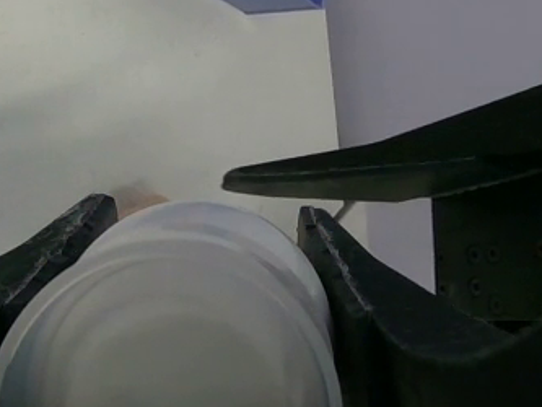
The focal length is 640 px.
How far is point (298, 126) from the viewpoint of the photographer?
68.8 centimetres

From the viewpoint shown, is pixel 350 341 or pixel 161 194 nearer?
pixel 350 341

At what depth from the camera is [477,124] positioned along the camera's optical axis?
163 mm

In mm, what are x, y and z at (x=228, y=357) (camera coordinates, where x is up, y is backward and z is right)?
(-18, -76, -5)

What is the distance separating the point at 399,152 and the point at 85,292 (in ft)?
0.362

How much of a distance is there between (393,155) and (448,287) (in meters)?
0.062

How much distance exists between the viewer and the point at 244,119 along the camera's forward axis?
0.584m

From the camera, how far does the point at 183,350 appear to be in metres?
0.076

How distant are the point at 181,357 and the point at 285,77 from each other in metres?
0.595

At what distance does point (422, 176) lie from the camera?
174 millimetres

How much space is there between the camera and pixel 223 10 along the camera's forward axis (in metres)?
0.537

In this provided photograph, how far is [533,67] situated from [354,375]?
0.708m

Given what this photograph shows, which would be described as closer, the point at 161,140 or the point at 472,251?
the point at 472,251

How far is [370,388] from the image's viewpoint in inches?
2.83

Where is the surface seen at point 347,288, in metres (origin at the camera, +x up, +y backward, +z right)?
(-0.012, -0.094, 0.011)

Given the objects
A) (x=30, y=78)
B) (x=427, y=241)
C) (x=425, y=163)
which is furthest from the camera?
(x=427, y=241)

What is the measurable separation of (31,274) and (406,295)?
0.180 feet

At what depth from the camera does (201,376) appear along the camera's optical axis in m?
0.076

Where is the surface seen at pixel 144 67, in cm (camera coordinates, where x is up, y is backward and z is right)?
(9.8, -44.8, -9.1)

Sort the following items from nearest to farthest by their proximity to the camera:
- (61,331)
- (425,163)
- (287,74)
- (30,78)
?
(61,331) < (425,163) < (30,78) < (287,74)

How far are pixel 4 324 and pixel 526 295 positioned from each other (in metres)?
0.149

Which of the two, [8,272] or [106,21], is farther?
[106,21]

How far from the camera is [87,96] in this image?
0.400 meters
